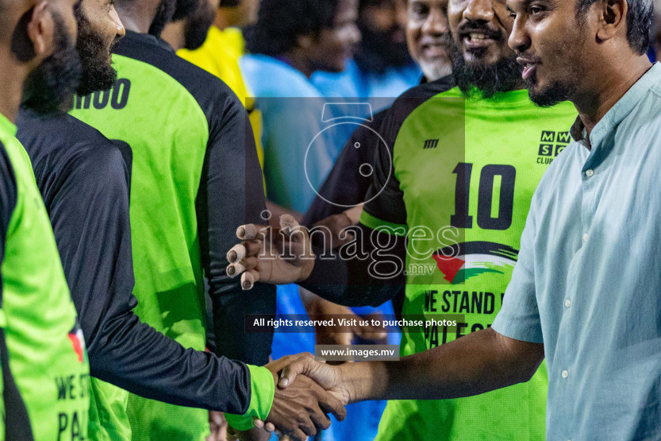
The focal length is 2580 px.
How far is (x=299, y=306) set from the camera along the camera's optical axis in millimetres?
9180

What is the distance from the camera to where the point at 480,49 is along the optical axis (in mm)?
6479

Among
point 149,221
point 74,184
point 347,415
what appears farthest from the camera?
point 347,415

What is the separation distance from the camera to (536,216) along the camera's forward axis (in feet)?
17.9

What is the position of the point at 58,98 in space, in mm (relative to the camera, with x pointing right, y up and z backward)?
(-445, 200, -4232)

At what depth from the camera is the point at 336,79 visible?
38.8 feet

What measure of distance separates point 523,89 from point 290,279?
2.80 feet

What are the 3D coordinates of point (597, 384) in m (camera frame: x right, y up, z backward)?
(0.51, -0.31, -4.92)

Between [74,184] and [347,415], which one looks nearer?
[74,184]

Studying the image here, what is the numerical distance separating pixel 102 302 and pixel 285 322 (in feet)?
4.42

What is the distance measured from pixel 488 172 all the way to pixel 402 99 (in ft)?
1.75

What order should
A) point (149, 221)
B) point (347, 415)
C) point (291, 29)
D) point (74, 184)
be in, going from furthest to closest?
point (291, 29)
point (347, 415)
point (149, 221)
point (74, 184)

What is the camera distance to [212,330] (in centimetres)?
647

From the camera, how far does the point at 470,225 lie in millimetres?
6356

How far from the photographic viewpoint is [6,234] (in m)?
3.65

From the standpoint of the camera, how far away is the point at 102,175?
16.6 feet

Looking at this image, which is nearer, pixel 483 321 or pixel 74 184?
pixel 74 184

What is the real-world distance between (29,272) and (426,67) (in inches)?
187

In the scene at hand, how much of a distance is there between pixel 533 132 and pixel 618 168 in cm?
144

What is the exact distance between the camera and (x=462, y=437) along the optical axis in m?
6.35

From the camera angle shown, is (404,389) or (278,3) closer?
(404,389)

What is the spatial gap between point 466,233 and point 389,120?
617 millimetres

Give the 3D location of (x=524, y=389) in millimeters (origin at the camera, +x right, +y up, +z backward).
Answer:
(476, -414, -6327)
